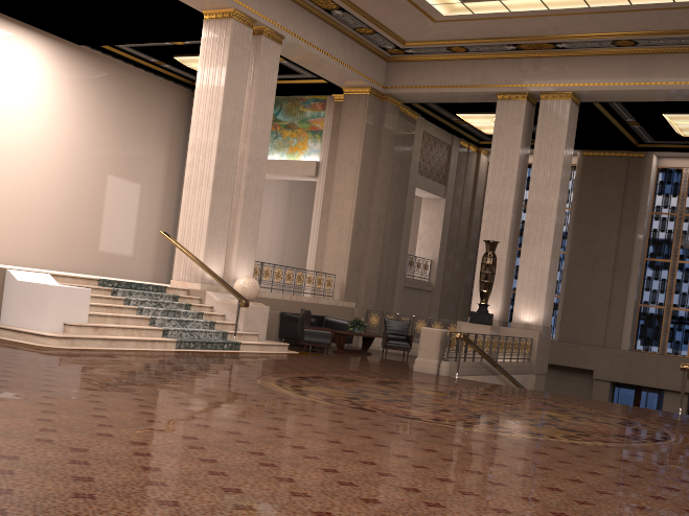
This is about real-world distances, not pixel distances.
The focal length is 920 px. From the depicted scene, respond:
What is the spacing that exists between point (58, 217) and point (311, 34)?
735 cm

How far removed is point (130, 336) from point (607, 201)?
1742cm

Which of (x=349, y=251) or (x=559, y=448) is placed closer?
(x=559, y=448)

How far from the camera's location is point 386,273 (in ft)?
79.9

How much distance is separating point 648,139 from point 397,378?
14706 mm

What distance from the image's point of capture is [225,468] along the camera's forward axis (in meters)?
5.43

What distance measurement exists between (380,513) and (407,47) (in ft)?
60.9

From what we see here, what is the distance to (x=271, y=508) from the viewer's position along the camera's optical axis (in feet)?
15.0

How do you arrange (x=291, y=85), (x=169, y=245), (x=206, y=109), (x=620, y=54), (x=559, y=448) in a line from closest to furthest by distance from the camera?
1. (x=559, y=448)
2. (x=206, y=109)
3. (x=620, y=54)
4. (x=291, y=85)
5. (x=169, y=245)

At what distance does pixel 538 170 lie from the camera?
21.3 m

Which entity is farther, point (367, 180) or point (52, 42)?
point (367, 180)

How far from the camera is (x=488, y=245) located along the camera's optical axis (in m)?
20.2

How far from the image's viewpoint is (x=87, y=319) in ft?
43.9

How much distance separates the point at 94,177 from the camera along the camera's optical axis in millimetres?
22618

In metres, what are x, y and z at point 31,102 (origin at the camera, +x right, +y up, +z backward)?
(-7.07, 3.51, -20.74)

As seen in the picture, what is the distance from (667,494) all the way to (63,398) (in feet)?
15.5

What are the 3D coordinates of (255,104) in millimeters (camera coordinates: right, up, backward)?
(-1792, 3065, -18634)

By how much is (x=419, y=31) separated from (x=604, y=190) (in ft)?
29.6

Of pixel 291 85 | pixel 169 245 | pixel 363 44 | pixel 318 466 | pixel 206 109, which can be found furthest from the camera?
pixel 169 245

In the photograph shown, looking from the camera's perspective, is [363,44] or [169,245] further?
[169,245]

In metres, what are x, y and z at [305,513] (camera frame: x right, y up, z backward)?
(-0.19, -1.28, -4.56)

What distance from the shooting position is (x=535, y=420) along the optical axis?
35.0 ft

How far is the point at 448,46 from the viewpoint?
21742 mm
